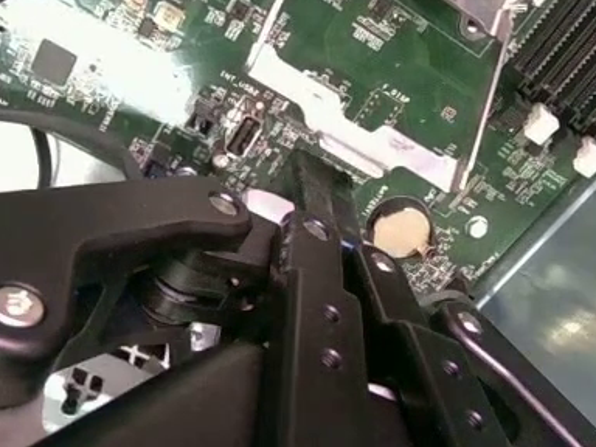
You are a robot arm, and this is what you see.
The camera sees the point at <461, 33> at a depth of 0.18 m.
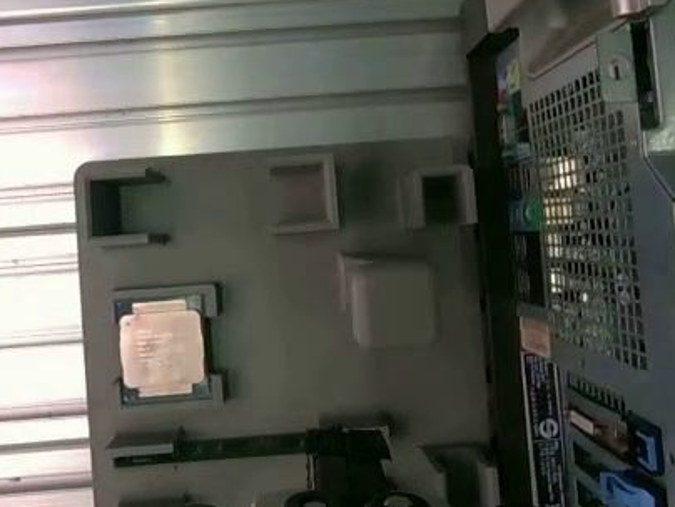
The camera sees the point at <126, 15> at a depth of 0.36 m.
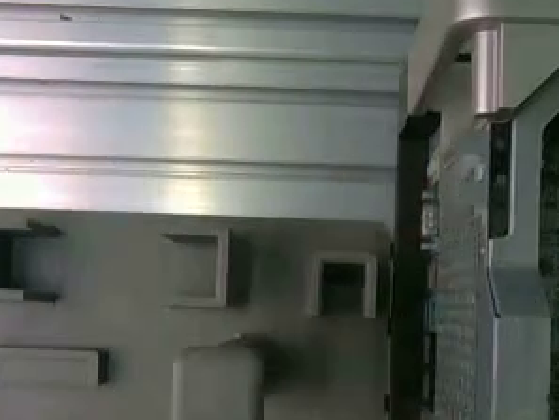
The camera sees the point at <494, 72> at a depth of 0.23 m.
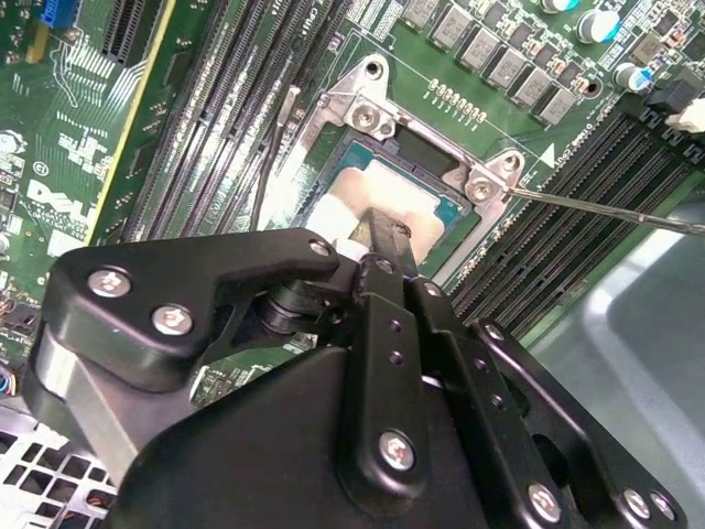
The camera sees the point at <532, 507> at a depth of 0.06 m.
